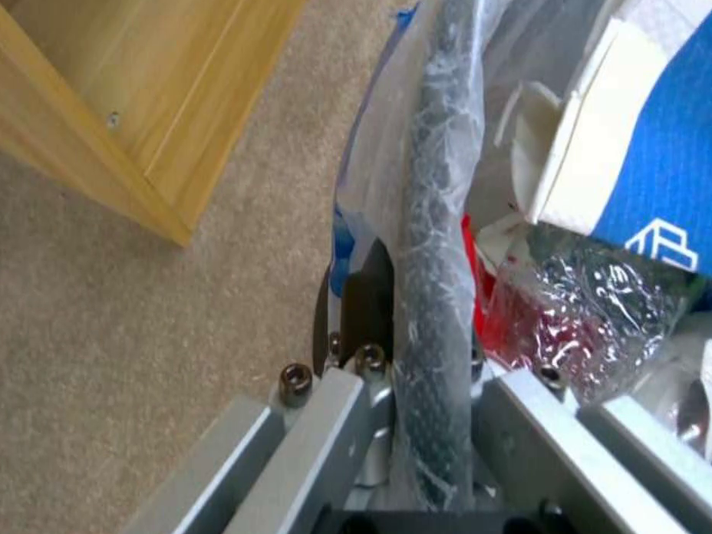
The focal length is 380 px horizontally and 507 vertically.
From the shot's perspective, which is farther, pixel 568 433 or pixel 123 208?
pixel 123 208

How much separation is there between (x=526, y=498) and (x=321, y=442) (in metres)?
0.046

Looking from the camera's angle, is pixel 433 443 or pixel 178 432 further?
pixel 178 432

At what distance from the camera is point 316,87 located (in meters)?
0.476

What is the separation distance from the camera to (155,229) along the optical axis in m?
0.434

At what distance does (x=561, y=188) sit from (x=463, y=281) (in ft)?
0.210

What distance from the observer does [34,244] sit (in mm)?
462

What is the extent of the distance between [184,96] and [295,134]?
0.415 feet

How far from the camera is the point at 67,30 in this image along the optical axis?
429 mm

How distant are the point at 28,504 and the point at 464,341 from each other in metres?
0.470

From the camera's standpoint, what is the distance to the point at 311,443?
0.076m

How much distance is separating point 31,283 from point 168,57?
266 mm

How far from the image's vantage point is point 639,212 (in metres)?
0.128

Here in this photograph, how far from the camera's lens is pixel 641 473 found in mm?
68

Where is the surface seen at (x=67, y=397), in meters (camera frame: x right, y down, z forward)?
(-0.306, 0.104, 0.394)

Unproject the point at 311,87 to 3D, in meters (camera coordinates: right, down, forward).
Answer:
(-0.057, -0.172, 0.477)

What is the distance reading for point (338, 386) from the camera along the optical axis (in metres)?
0.090

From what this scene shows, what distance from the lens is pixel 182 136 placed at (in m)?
0.390

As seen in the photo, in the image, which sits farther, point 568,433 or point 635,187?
point 635,187

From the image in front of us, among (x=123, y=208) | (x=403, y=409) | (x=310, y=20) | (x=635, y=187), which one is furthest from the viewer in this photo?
(x=310, y=20)

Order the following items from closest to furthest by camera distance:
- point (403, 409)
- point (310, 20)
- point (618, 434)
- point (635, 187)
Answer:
point (618, 434), point (403, 409), point (635, 187), point (310, 20)

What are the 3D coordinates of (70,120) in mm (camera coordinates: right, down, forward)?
(-218, -84, 283)

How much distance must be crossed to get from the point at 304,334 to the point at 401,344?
11.51 inches
